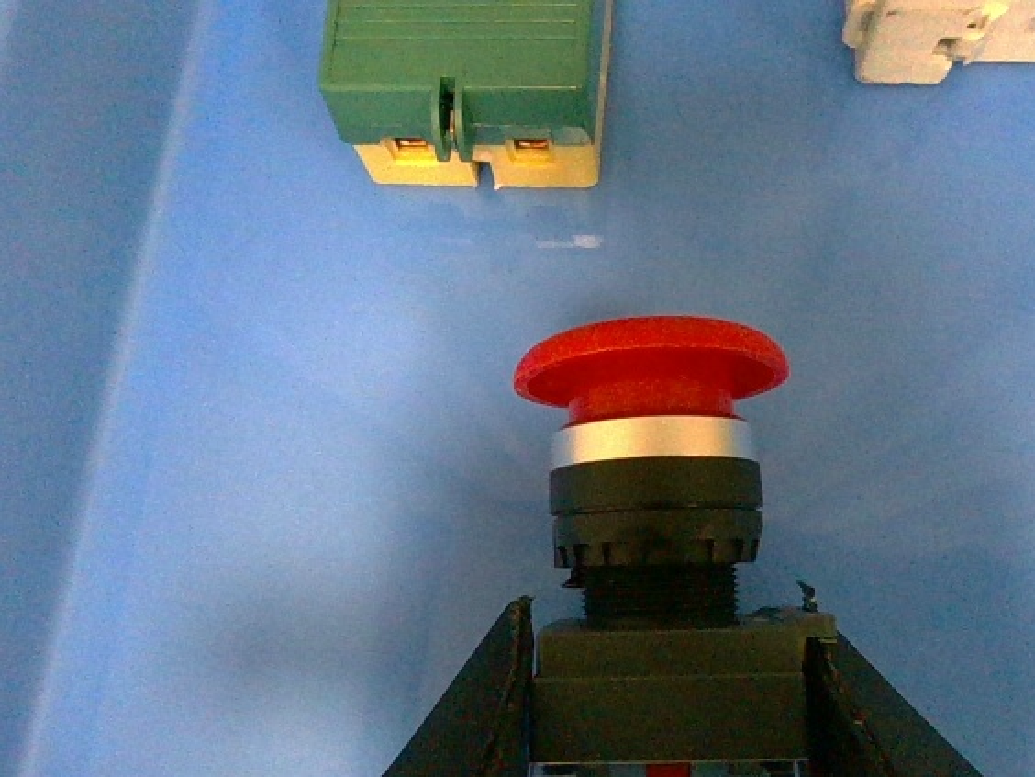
Input: For my depth test, please say which of the white blocky component and the button is the farther object.
1) the button
2) the white blocky component
Output: 2) the white blocky component
Input: Need depth of the blue tray from the camera.
1) 12.7 cm
2) 21.4 cm
Output: 1) 12.7 cm
Input: How wide is the button, so I know how far to open the claw?
Output: 1.1 cm.
Input: Need the button's length.
1) 0.8 cm
2) 3.4 cm
3) 1.6 cm
Output: 2) 3.4 cm
